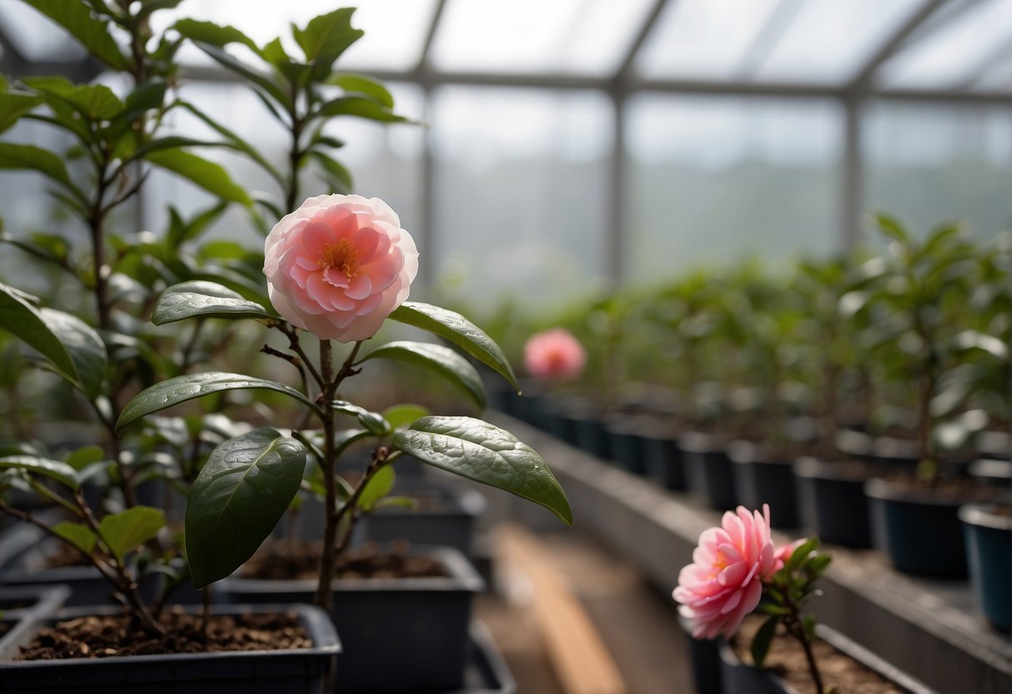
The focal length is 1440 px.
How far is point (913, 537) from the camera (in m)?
1.135
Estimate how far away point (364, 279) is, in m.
0.743
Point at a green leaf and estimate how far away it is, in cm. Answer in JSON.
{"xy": [199, 389], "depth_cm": 74.4}
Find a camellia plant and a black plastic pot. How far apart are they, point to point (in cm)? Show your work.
Camellia plant: at (342, 307), depth ≈ 73.8 cm
Black plastic pot: at (430, 517), depth ≈ 125.9 cm
Difference across the image ≈ 17.1 cm
Depth difference = 125.9 − 73.8 = 52.1 cm
Total distance = √(difference across the image² + depth difference²) = √(17.1² + 52.1²) = 54.8 cm
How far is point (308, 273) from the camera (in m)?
0.742
